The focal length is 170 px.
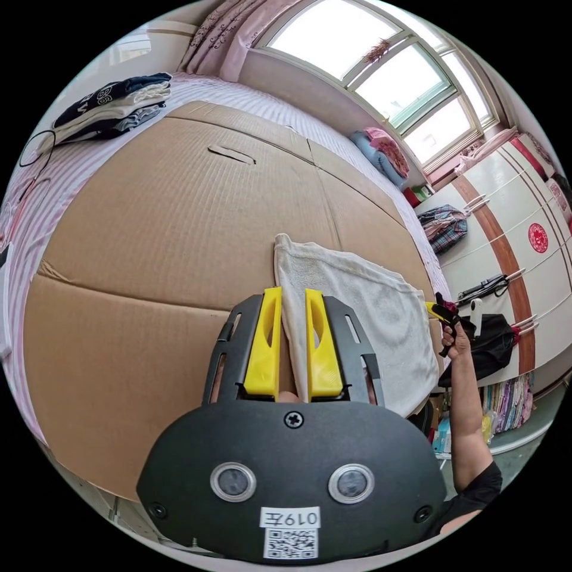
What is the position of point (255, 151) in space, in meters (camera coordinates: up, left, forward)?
(0.484, 0.117, 0.459)

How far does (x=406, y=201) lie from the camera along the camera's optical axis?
5.987 feet

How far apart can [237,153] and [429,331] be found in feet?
3.768

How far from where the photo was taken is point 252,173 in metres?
0.403

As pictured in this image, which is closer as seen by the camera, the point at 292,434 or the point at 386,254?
the point at 292,434

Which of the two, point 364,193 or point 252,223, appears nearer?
point 252,223

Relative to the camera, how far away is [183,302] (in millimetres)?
223

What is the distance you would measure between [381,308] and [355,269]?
5.88 inches

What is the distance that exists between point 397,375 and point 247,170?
0.757m

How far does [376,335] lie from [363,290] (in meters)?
0.128

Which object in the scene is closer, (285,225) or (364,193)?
(285,225)

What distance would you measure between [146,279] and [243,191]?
0.975 ft

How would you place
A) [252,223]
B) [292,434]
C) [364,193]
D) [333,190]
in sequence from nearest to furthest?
1. [292,434]
2. [252,223]
3. [333,190]
4. [364,193]

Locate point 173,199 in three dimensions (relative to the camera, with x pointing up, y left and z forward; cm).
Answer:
(18.5, 23.4, 26.1)

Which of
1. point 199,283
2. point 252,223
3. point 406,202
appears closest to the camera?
point 199,283

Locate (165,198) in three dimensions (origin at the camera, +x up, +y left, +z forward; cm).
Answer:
(18.5, 24.8, 25.2)

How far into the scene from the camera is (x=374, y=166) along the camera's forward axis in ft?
5.316

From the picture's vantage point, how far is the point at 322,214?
1.615ft

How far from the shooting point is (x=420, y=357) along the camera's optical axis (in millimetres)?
514

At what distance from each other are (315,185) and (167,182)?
0.495 metres

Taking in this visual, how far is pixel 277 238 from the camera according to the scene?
13.58 inches

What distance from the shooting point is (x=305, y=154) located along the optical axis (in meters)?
0.643

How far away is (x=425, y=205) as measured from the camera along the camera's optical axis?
235.9 centimetres
